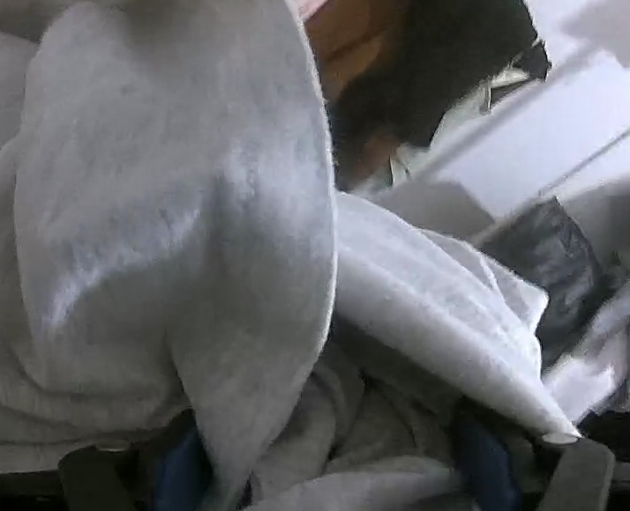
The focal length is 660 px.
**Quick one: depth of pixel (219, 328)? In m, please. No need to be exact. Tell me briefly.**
Relative to the camera, pixel (219, 328) sits at a depth of 0.1 m.

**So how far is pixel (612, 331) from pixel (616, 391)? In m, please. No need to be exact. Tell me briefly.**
Pixel (612, 331) and pixel (616, 391) sit about 0.2 m from each other.

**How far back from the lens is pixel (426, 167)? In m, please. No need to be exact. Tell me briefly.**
Pixel (426, 167) sits 1.6 m from the camera.

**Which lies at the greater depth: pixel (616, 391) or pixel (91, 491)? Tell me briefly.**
Measured from the camera, the farther of pixel (616, 391) and pixel (91, 491) is pixel (616, 391).

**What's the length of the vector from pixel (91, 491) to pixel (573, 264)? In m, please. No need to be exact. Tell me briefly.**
The actual distance between pixel (91, 491) and pixel (573, 264) is close to 1.5 m.

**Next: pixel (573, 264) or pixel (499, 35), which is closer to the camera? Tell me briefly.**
Comparing pixel (573, 264) with pixel (499, 35), the nearer to the camera is pixel (499, 35).

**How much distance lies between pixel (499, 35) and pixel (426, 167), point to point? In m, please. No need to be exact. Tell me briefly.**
Straight-line distance, pixel (499, 35) to pixel (426, 167): 0.5 m.

